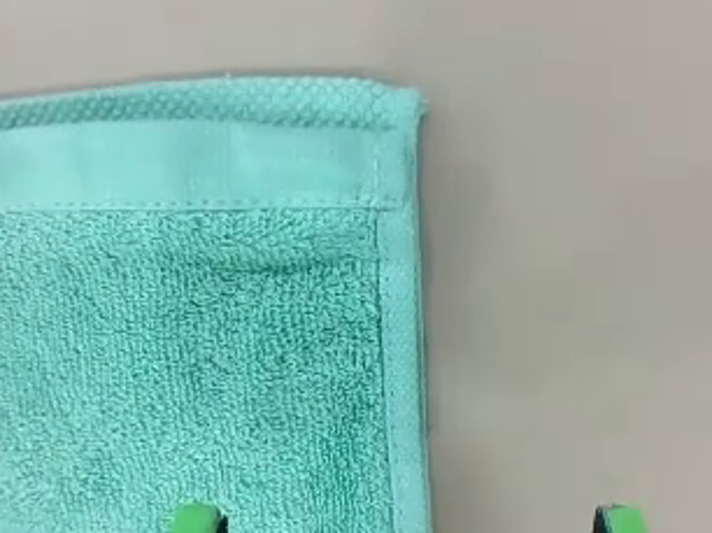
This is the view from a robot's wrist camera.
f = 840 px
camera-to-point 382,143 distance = 17.8 cm
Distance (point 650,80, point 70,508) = 17.0 cm
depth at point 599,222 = 18.1 cm
